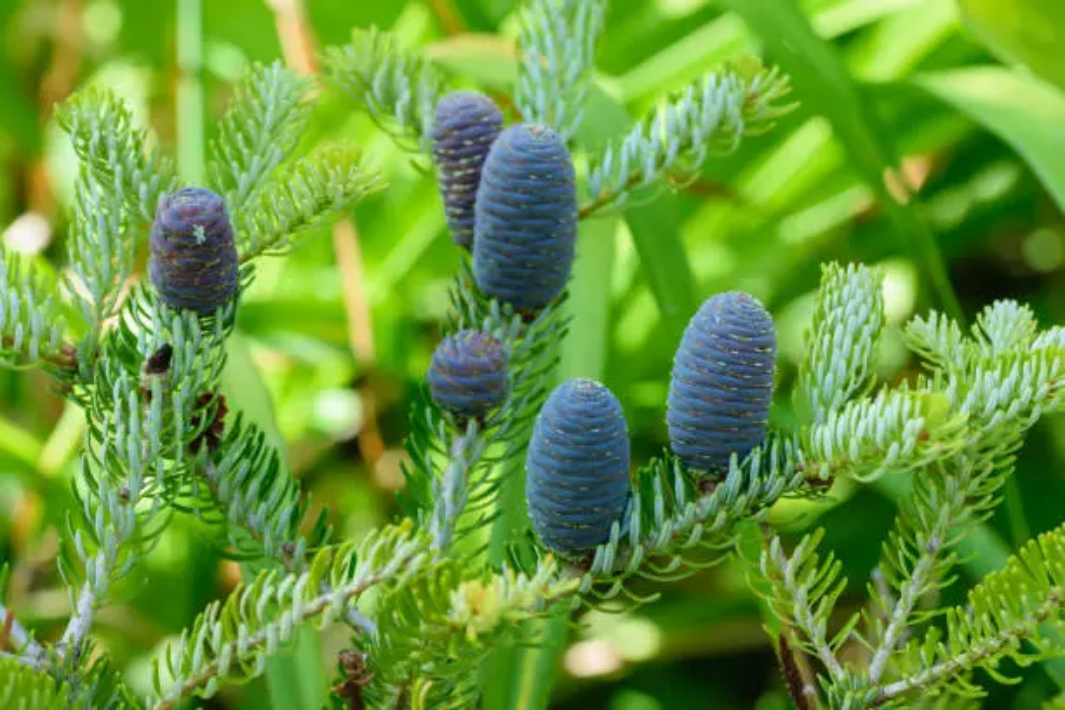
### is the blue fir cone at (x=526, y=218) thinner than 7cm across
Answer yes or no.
yes

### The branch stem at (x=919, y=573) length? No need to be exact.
7cm

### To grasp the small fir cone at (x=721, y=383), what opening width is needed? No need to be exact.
3cm

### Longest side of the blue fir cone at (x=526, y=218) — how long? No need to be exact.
6cm

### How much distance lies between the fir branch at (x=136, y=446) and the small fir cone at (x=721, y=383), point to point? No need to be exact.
18cm

